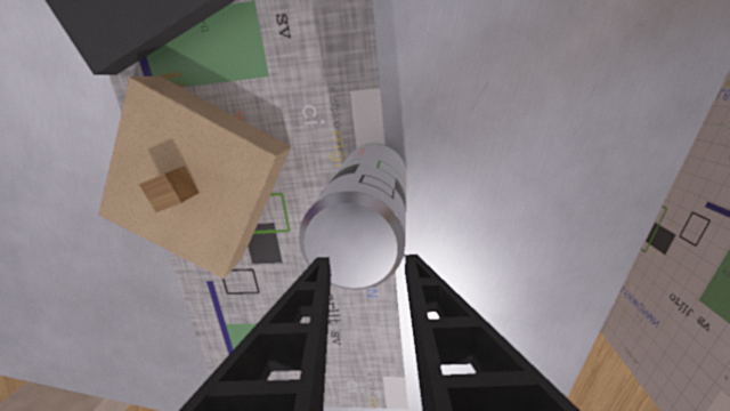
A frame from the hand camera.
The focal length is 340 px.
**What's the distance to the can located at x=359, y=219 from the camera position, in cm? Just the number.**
16

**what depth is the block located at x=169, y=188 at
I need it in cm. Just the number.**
25

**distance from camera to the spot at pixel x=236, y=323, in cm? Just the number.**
36

